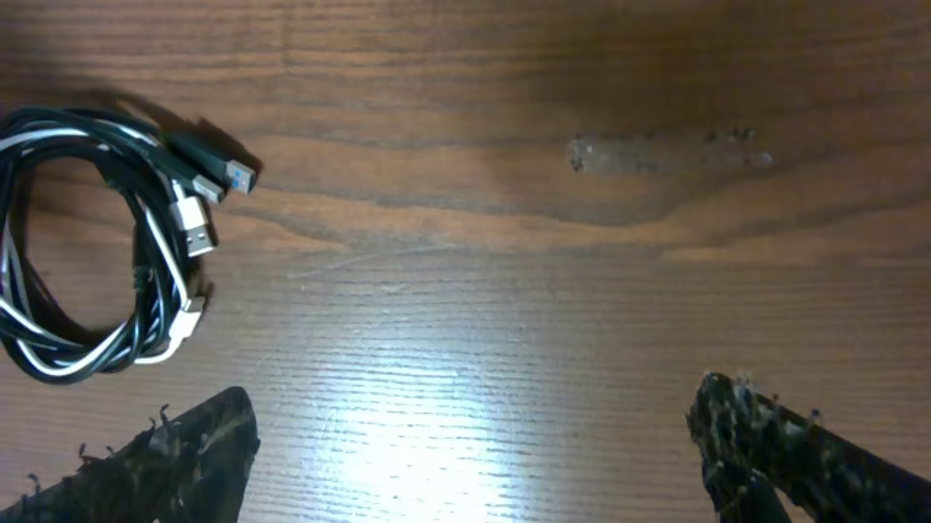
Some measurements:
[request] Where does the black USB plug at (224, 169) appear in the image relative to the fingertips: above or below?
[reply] above
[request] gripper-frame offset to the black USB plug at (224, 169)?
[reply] left 4.2 in, up 0.8 in and forward 5.4 in
